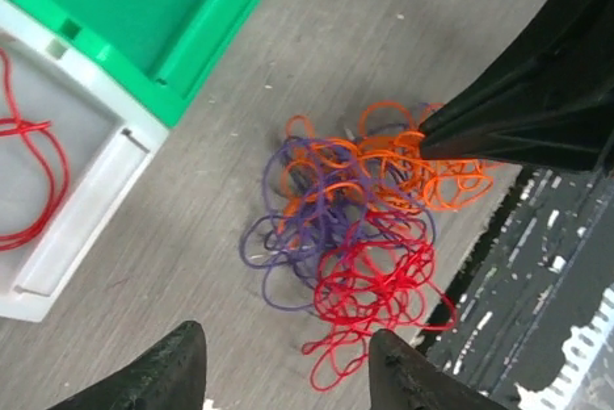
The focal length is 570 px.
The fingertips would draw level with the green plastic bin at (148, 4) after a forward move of 22 centimeters.
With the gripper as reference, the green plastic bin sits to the left.
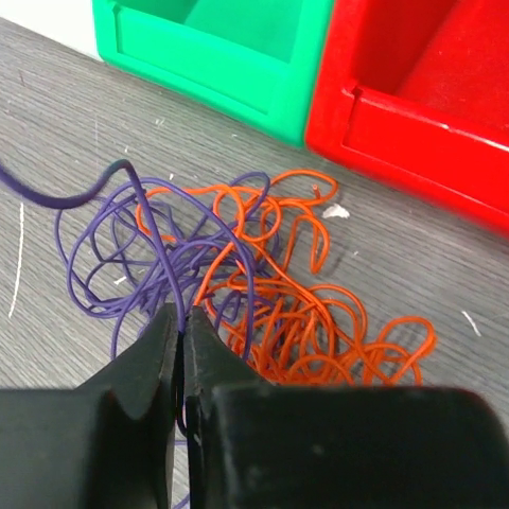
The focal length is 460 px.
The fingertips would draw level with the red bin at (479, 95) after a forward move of 8 centimeters.
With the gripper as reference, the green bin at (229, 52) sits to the right.
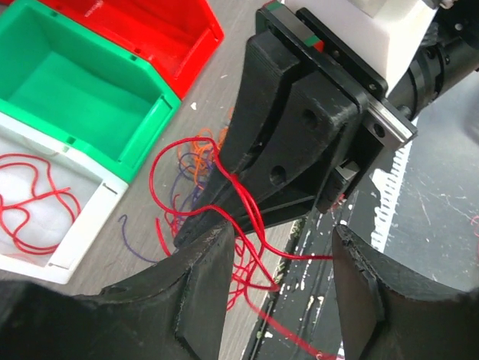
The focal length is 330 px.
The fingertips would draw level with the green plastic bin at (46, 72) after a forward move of 28 centimeters.
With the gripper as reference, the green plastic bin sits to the left.
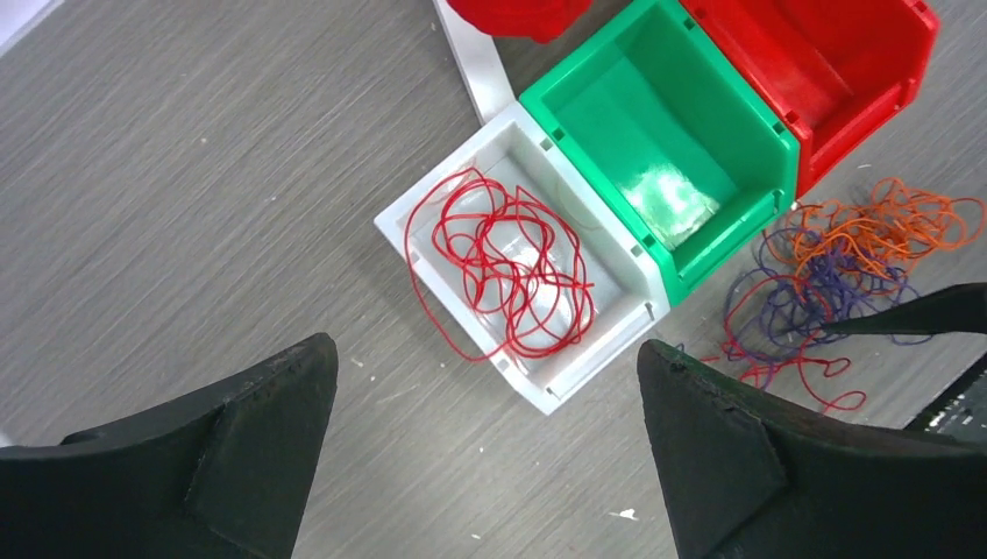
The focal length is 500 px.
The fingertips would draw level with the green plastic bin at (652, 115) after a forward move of 27 centimeters.
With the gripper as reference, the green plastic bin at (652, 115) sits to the right.
